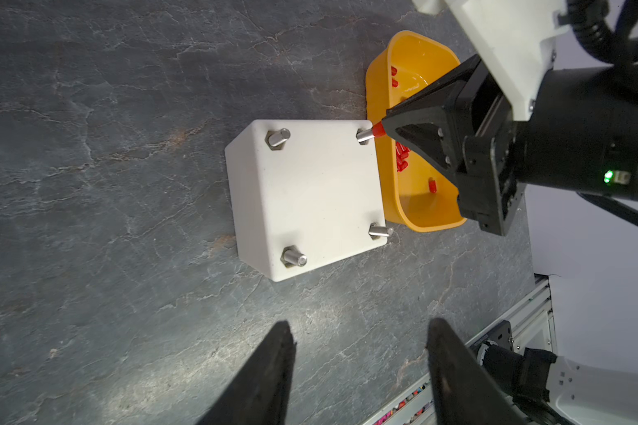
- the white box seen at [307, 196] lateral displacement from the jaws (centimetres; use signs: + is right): -3.6
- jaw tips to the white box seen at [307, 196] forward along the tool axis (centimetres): 11.9
